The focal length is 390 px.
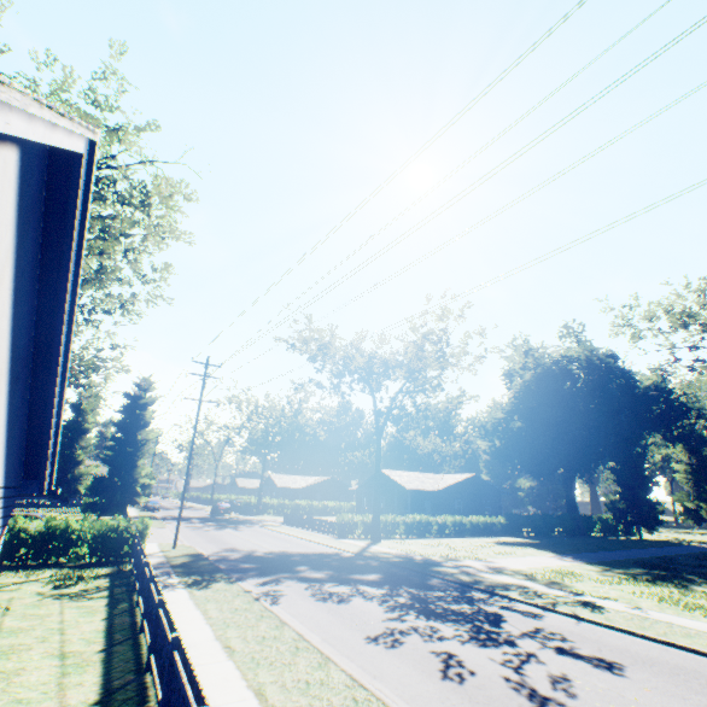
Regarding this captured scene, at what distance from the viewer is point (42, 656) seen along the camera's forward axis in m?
8.11

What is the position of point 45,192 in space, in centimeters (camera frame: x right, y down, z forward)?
(-411, -214, 526)

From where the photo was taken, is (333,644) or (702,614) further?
(702,614)

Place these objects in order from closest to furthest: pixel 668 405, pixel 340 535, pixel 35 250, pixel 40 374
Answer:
pixel 35 250, pixel 40 374, pixel 340 535, pixel 668 405

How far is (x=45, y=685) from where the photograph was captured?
6953mm

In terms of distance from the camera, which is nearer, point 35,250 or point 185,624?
point 35,250

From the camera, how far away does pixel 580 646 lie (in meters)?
9.86

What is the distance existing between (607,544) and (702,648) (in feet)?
107

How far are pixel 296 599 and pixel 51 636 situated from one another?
271 inches

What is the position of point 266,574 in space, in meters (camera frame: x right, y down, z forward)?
(-3.85, 9.85, 16.99)

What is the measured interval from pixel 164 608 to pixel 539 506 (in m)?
81.5

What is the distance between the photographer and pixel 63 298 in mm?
5866

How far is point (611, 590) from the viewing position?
652 inches

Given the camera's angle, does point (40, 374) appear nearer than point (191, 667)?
No

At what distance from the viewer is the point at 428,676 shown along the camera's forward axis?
7876mm

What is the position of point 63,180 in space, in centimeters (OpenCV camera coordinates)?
(-387, -230, 525)

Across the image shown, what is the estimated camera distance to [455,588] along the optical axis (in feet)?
52.2

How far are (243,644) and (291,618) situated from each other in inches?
107

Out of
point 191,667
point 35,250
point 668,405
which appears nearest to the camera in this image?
point 191,667

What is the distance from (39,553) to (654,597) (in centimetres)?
2652

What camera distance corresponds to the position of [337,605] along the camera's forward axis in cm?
1274

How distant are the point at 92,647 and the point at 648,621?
51.1 ft

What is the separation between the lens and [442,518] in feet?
127
